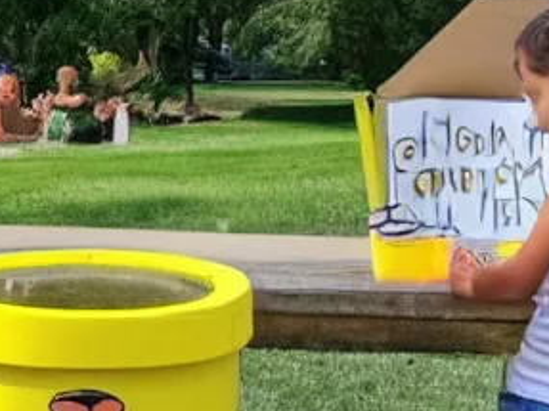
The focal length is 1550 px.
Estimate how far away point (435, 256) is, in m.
3.867
